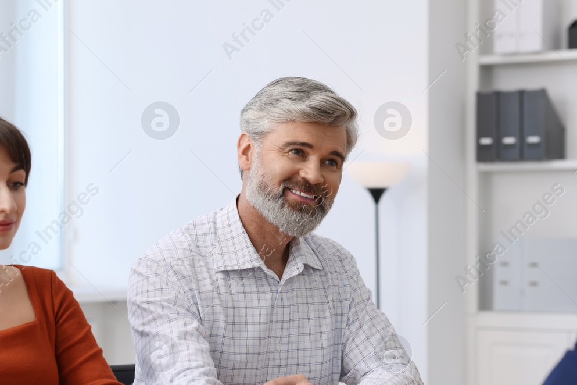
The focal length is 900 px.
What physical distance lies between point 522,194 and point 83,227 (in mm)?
2266

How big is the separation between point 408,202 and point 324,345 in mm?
1811

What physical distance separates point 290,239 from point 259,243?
0.08 m

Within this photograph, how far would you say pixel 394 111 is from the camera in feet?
12.7

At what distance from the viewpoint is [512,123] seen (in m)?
3.97

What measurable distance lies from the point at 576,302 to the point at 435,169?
0.87m

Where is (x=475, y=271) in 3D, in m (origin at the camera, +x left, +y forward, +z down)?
(-0.86, 4.14, 0.37)

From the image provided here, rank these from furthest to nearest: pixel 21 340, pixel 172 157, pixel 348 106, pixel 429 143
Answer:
pixel 172 157 > pixel 429 143 > pixel 348 106 > pixel 21 340

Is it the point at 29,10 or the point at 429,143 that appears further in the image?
the point at 29,10

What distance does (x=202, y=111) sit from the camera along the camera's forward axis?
436 cm

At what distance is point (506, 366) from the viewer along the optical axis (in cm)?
398

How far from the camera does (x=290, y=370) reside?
2070 mm

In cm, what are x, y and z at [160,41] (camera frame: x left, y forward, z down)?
(65, 454, -76)

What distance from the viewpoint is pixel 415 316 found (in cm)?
381

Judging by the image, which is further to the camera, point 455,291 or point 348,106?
point 455,291

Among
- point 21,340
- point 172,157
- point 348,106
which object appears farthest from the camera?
point 172,157

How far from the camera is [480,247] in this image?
13.7 feet

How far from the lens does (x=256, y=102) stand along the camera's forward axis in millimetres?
2185

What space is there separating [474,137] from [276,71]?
0.95 meters

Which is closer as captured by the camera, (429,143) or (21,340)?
(21,340)

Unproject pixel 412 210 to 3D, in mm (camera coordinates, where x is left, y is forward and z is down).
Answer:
(-529, 3836, 76)

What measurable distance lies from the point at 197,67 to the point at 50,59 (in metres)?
0.85

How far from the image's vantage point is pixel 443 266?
3.93 meters
